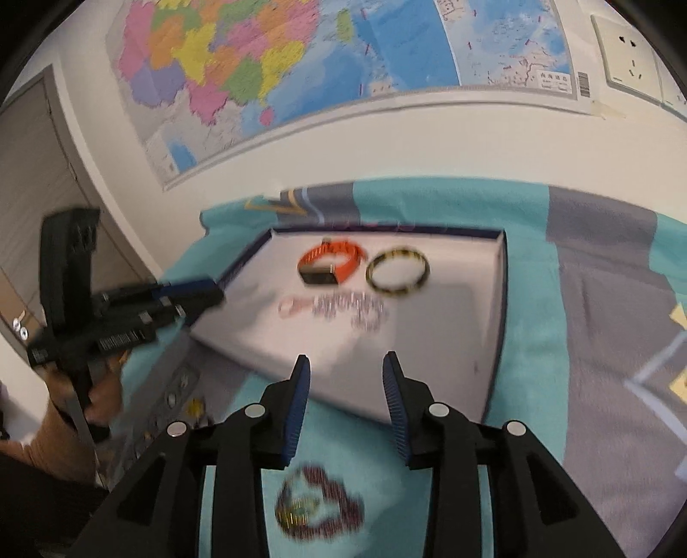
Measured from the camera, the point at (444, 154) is 26.1 centimetres away.
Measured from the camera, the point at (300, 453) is 15.7 centimetres away.
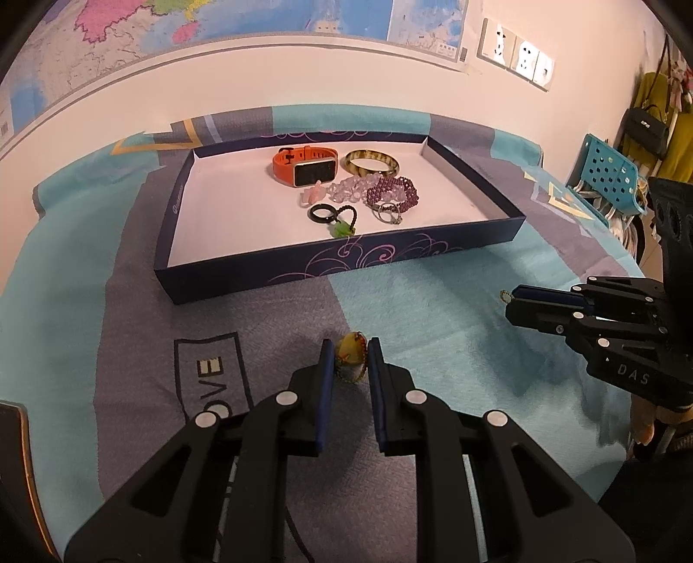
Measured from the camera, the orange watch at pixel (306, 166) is 22.2 centimetres away.
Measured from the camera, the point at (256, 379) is 12.3 centimetres away.
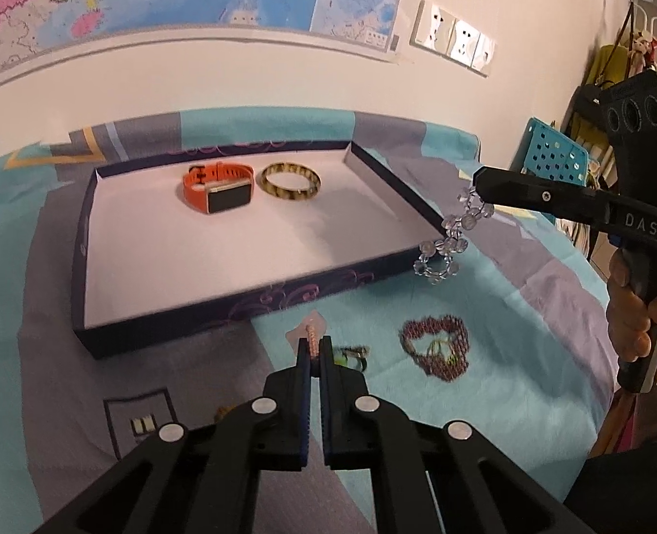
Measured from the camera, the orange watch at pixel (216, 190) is 22.5 centimetres away.
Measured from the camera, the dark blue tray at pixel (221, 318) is 16.4 centimetres away.
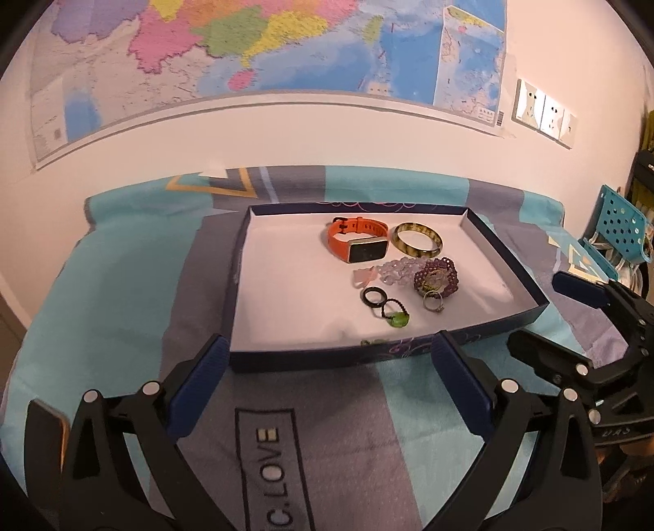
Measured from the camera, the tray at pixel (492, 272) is 25.9 centimetres away.
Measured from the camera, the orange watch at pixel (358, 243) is 23.8 centimetres away.
